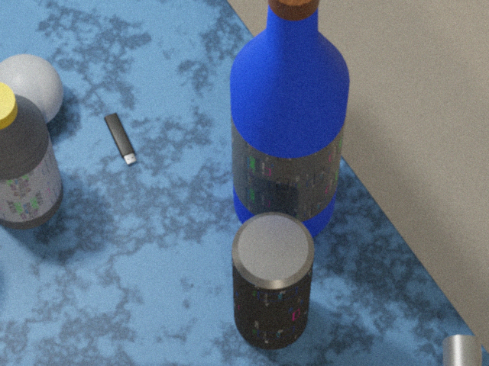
The distance from the camera to the bottle at [288, 117] comes out to 92.3 centimeters.
The distance from the camera to the plug at [120, 138] comes out to 113.2 centimeters.
The distance from the camera to pixel [14, 64] comes out to 110.2 centimeters.
The distance from the camera to the ball at [34, 81] comes out to 109.7 centimeters.
The distance from the camera to the can at [272, 280] comes out to 94.7 centimeters.
The distance from the camera to pixel [296, 274] comes out to 94.9 centimeters.
Of pixel [163, 199] and pixel [351, 65], the shallower in depth is pixel [163, 199].
